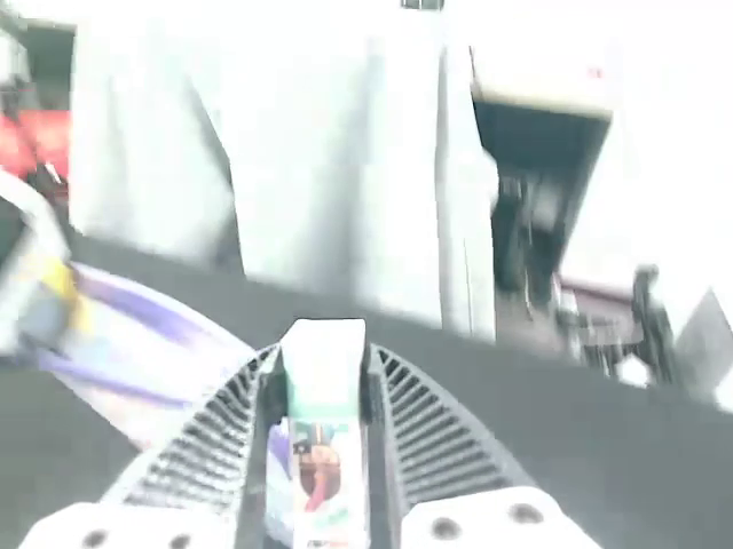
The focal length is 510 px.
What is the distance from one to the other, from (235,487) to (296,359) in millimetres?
43

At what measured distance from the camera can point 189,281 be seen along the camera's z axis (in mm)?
500

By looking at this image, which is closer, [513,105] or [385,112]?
[385,112]

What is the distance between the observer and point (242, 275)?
50.9 cm

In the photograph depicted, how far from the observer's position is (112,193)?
0.65 metres

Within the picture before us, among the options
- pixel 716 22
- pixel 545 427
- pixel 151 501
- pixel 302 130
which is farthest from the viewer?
pixel 716 22

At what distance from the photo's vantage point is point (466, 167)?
541 millimetres

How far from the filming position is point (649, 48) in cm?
124.9

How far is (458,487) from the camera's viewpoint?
8.4 centimetres

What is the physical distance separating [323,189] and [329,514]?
1.618ft

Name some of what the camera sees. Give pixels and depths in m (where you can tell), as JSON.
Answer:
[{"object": "block", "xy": [323, 435], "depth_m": 0.126}, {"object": "pouch", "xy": [138, 343]}, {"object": "counter", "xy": [515, 399], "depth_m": 0.407}]

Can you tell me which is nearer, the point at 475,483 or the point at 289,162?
the point at 475,483

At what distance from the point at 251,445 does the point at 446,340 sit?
14.59 inches

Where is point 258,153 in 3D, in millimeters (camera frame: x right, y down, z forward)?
(-133, -138, 589)

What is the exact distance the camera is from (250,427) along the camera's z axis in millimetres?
100

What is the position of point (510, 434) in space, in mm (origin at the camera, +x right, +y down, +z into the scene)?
(100, 117, 382)

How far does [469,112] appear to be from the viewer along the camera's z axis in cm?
52.5

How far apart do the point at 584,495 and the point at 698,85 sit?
1.21 metres
